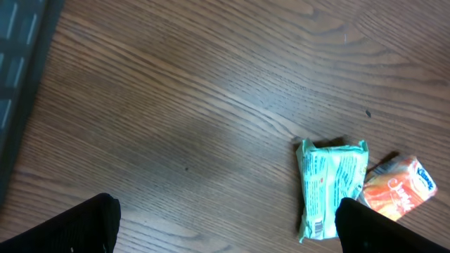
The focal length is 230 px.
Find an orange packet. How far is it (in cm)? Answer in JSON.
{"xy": [399, 187], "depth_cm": 24.9}
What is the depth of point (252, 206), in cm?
26.7
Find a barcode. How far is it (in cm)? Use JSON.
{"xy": [319, 224], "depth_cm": 25.1}
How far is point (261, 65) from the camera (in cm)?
24.9
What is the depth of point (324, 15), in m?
0.249
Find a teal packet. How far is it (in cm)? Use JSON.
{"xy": [333, 165], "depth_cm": 23.8}
